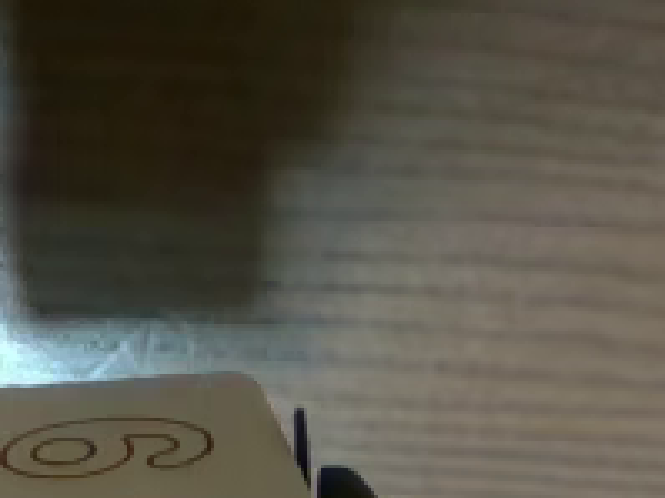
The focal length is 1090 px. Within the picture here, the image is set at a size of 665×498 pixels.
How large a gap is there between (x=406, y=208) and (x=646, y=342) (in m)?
0.038

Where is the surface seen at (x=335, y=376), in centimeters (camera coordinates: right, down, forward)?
(0.0, 1.5, 13.4)

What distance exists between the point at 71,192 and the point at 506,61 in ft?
0.151

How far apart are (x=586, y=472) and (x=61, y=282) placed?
0.248 feet

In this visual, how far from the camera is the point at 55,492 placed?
0.268 feet

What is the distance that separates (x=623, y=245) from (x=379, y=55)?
39mm

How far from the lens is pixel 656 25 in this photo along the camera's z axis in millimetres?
115

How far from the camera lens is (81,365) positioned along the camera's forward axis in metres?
0.125

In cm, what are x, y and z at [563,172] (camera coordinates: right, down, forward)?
(2.4, -0.8, 12.3)

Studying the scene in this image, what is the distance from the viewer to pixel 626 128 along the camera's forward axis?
0.399ft

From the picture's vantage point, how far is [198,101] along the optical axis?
0.356 ft

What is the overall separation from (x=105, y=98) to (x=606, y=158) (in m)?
0.054

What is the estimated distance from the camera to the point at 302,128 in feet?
0.370

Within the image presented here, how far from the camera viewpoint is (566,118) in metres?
0.119

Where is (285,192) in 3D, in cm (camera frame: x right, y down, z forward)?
(-0.5, -0.6, 11.7)

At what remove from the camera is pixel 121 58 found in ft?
0.339

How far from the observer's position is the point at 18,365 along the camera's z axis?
123 mm
